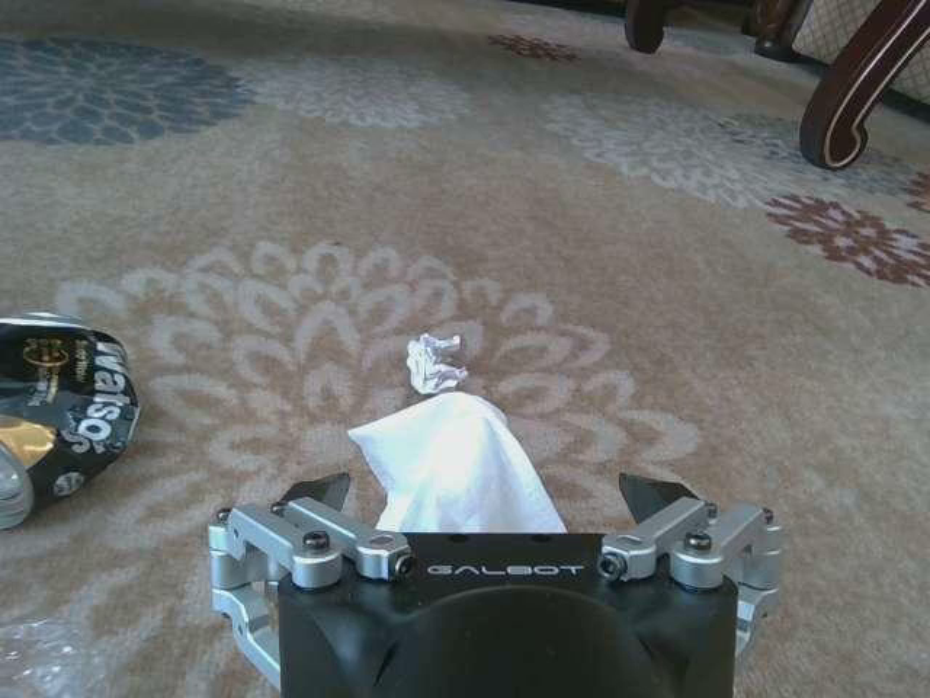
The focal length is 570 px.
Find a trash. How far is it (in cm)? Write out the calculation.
Location: (446, 458)
Endpoints: (388, 499), (526, 455)
Apparent size = √((526 - 388)² + (499 - 455)²) = 145 px
Physical size ≈ 6.7 cm
Depth = focal length × physical size / apparent size = 570 × 6.7 / 145 = 26.3 cm
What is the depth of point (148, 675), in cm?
21.3
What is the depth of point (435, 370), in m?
0.351
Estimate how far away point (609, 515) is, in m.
0.304
